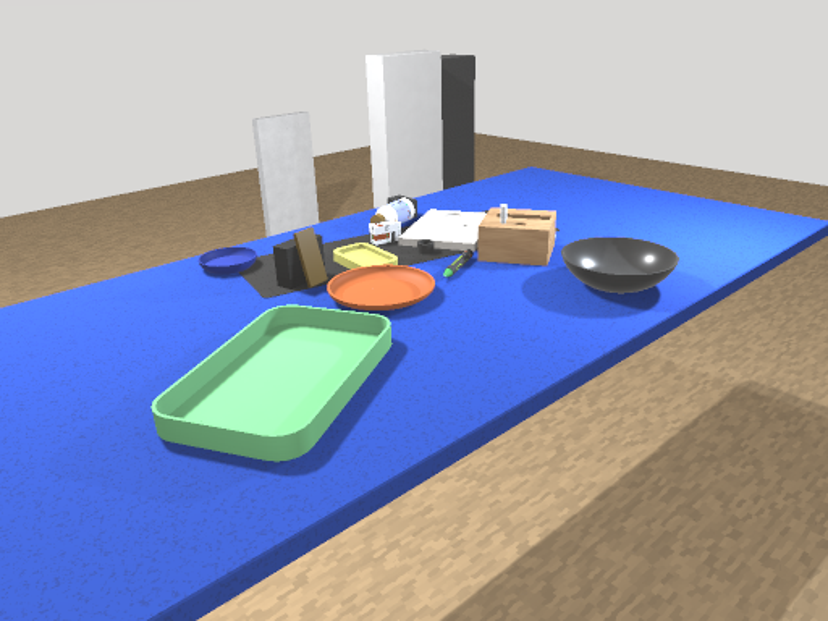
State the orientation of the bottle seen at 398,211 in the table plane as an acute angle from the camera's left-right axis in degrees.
57
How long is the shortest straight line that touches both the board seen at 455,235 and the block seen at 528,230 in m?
0.013
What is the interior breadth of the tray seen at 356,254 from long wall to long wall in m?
0.057
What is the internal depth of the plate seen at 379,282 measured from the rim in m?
0.017
